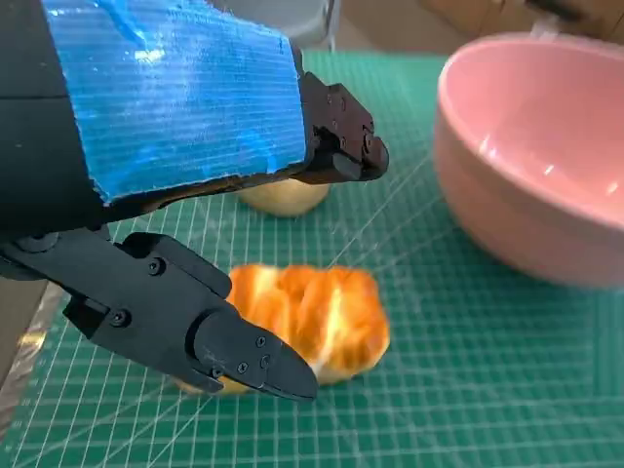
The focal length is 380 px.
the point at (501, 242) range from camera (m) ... 0.213
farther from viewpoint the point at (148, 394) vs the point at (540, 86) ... point at (540, 86)
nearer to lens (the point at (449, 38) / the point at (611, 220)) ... point at (611, 220)
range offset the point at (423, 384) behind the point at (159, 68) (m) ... 0.145
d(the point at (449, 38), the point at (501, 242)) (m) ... 2.151
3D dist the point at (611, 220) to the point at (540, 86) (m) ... 0.179
